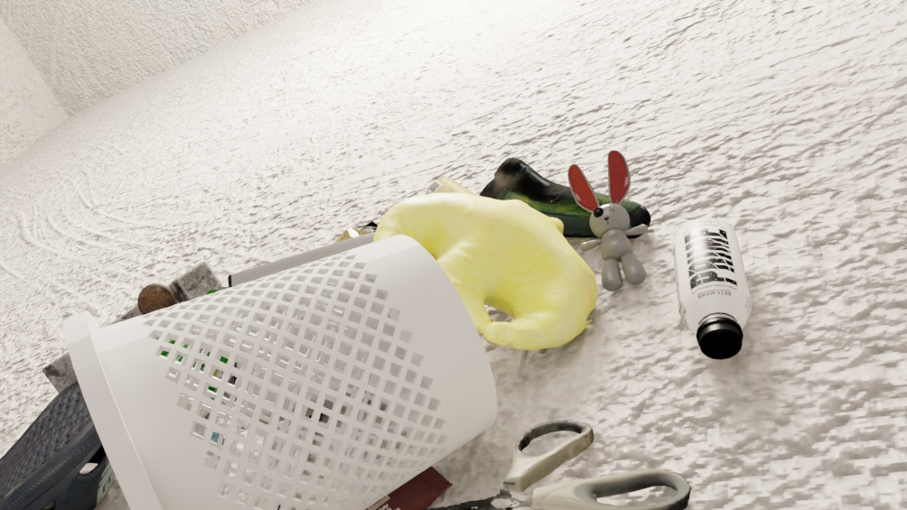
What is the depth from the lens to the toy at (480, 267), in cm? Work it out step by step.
Opposite edges: (410, 197), (572, 340)
Actual size across the view ≈ 15.8 cm
Apparent size = √((572 - 410)² + (340 - 197)²) = 216 px
Focal length ≈ 830 px
Depth = focal length · actual size / apparent size = 830 · 15.8 / 216 = 60.7 cm
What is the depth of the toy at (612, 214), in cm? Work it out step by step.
Opposite edges: (572, 164), (615, 291)
Actual size across the view ≈ 10.0 cm
Apparent size = √((615 - 572)² + (291 - 164)²) = 134 px
Depth = focal length · actual size / apparent size = 830 · 10.0 / 134 = 61.9 cm
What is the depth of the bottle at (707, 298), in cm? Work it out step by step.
Opposite edges: (704, 220), (722, 359)
Actual size across the view ≈ 8.8 cm
Apparent size = √((722 - 704)² + (359 - 220)²) = 140 px
Depth = focal length · actual size / apparent size = 830 · 8.8 / 140 = 52.2 cm
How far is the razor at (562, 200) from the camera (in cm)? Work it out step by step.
Opposite edges: (496, 171), (649, 226)
Actual size across the view ≈ 13.4 cm
Apparent size = √((649 - 496)² + (226 - 171)²) = 163 px
Depth = focal length · actual size / apparent size = 830 · 13.4 / 163 = 68.2 cm
